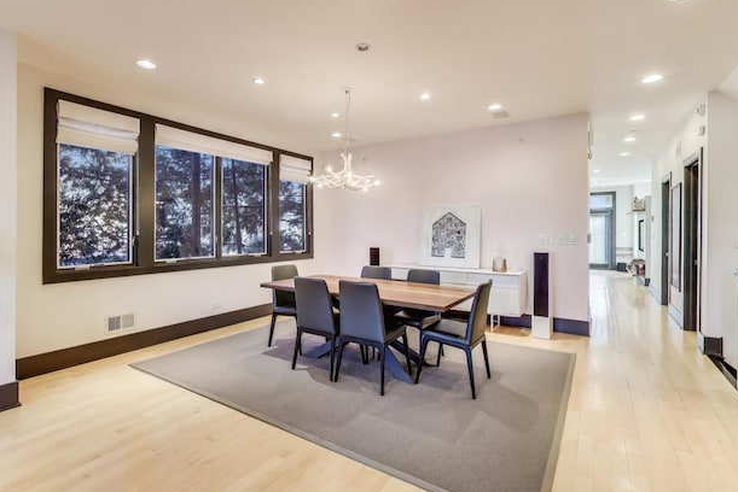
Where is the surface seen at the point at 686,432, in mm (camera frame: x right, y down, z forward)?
(2080, 1223, 2528)

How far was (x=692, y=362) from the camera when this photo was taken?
3.85 m

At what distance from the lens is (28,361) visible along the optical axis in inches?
134

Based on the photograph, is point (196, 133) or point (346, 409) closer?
point (346, 409)

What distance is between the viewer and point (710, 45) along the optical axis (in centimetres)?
303

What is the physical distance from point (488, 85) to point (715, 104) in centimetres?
243

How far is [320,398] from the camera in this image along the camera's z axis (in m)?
3.00

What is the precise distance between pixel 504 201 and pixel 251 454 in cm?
445

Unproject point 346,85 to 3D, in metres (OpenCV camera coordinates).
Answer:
(-0.23, -1.60, 3.78)

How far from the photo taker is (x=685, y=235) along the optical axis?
5.29m

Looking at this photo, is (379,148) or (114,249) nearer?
(114,249)

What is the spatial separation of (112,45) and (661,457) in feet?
15.5

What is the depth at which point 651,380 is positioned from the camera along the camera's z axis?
3.41m

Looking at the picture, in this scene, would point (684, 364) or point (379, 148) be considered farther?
point (379, 148)

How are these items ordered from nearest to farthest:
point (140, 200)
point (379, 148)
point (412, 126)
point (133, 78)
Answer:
point (133, 78)
point (140, 200)
point (412, 126)
point (379, 148)

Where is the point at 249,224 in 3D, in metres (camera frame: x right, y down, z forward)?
(-1.81, -0.32, 5.75)

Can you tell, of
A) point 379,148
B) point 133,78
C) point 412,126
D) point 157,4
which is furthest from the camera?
point 379,148

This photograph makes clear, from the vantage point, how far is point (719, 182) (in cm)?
399

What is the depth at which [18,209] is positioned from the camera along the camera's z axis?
3.34 m

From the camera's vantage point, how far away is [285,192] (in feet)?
20.9

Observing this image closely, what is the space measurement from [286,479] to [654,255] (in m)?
8.40

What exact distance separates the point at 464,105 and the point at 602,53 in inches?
60.4

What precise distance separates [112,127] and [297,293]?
8.90 ft
